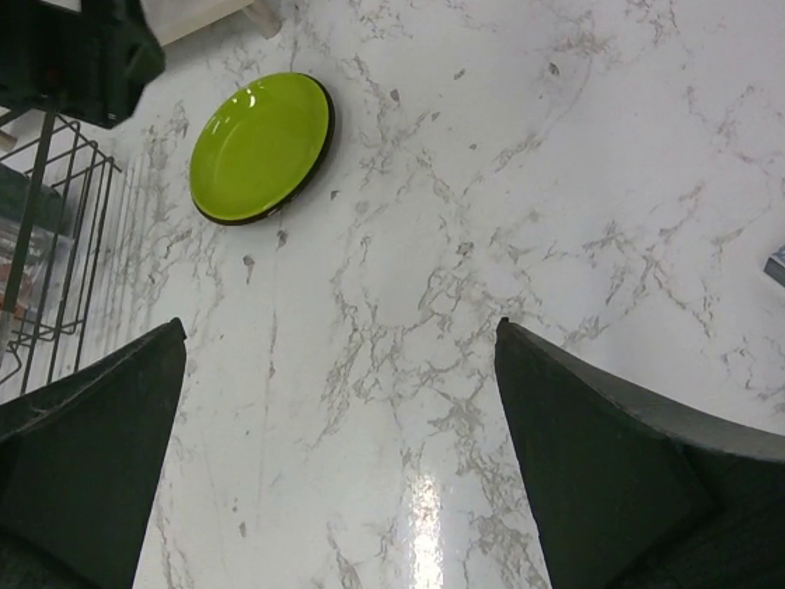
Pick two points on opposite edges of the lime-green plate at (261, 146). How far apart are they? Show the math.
Physical size ≈ 15.3 cm
Opposite edges: (199, 210), (321, 87)
Size in the image = √((321 − 199)² + (210 − 87)²) = 173 px
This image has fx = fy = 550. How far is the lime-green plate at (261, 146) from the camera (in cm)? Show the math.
Distance from the camera = focal length × physical size ÷ size in the image = 550 × 15.3 ÷ 173 = 48.6 cm
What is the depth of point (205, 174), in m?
0.516
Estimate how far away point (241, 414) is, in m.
0.415
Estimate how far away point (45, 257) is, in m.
0.590
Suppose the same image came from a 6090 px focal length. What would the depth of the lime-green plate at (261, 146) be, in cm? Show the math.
Distance from the camera = focal length × physical size ÷ size in the image = 6090 × 15.3 ÷ 173 = 538.6 cm
